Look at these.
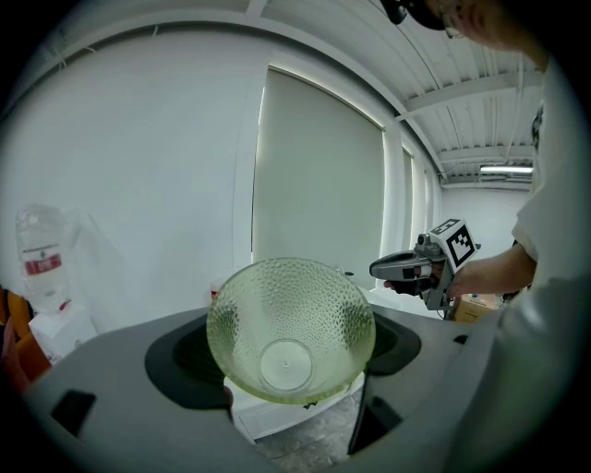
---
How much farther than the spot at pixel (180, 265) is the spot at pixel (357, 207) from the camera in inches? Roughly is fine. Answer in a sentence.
Compared with the spot at pixel (180, 265), the spot at pixel (357, 207) is farther from the lens by 29 inches.
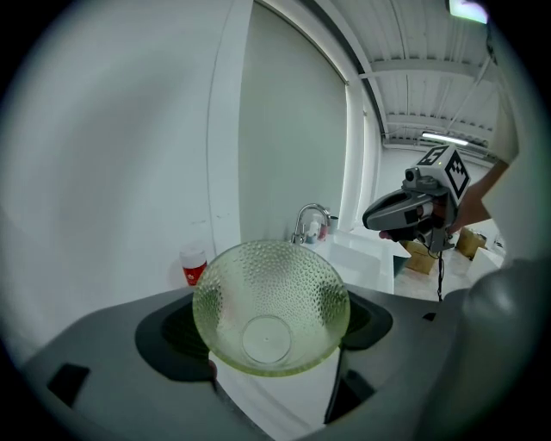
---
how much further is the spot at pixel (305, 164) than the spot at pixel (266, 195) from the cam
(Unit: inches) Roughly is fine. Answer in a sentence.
The spot at pixel (305, 164) is farther from the camera than the spot at pixel (266, 195) by 7 inches.
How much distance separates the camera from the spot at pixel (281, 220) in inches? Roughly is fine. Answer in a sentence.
The camera's distance to the spot at pixel (281, 220) comes out to 33 inches.
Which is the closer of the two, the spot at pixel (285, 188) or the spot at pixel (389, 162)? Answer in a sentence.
Between the spot at pixel (285, 188) and the spot at pixel (389, 162), the one closer to the camera is the spot at pixel (285, 188).
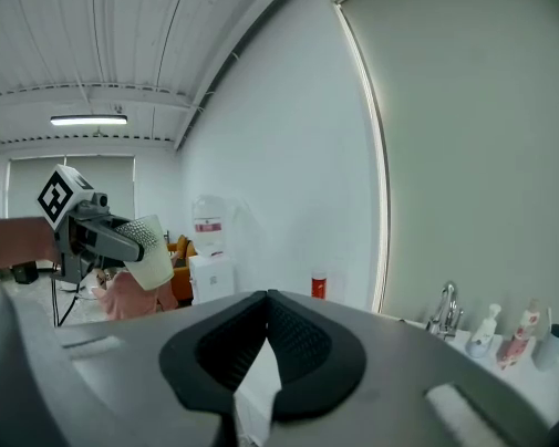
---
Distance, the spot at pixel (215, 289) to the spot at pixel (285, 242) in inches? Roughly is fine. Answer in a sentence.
distance from the spot at pixel (215, 289) to the spot at pixel (285, 242) is roughly 28 inches
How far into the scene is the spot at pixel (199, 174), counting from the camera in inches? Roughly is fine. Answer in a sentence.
The spot at pixel (199, 174) has a depth from the camera of 85 inches.
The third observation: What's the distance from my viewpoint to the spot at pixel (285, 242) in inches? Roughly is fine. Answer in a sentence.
The distance between the lens and the spot at pixel (285, 242) is 37 inches.
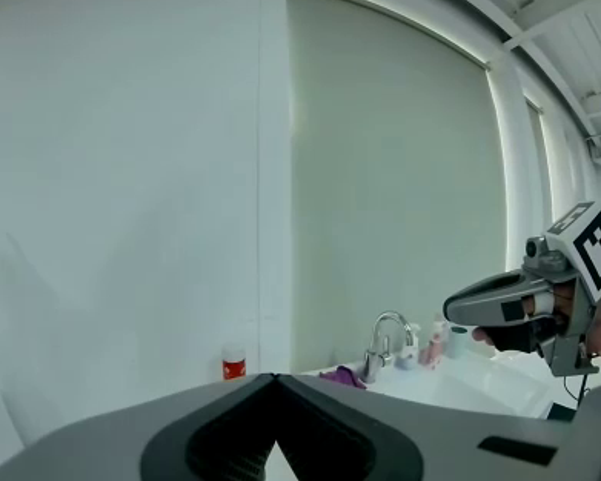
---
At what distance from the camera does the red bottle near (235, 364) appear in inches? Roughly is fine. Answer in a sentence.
The estimated depth of the red bottle near (235, 364) from the camera is 20 inches.
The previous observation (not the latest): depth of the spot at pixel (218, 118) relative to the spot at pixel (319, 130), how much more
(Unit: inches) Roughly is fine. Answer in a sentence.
The spot at pixel (218, 118) is farther from the camera than the spot at pixel (319, 130) by 34 inches.
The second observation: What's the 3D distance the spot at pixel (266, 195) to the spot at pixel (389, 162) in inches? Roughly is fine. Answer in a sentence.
The straight-line distance between the spot at pixel (266, 195) and the spot at pixel (389, 162) is 189 inches.
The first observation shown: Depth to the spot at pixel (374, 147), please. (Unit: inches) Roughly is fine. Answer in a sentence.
Seen from the camera, the spot at pixel (374, 147) lies at a depth of 54 inches.
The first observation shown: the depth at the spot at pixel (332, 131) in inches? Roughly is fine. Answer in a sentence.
In camera coordinates, the spot at pixel (332, 131) has a depth of 42 inches.
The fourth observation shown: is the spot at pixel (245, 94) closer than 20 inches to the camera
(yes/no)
No.
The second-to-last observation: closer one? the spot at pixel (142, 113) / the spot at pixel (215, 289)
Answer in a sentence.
Of the spot at pixel (142, 113) and the spot at pixel (215, 289), the shallower in depth is the spot at pixel (215, 289).
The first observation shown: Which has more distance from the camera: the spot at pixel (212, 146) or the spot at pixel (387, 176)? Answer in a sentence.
Between the spot at pixel (387, 176) and the spot at pixel (212, 146), the greater distance from the camera belongs to the spot at pixel (387, 176).
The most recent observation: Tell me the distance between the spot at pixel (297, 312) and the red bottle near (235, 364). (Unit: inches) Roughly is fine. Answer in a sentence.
The distance from the spot at pixel (297, 312) to the red bottle near (235, 364) is 15 inches.
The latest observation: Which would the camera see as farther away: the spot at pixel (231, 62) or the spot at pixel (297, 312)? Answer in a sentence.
Between the spot at pixel (297, 312) and the spot at pixel (231, 62), the one that lies farther from the camera is the spot at pixel (297, 312).
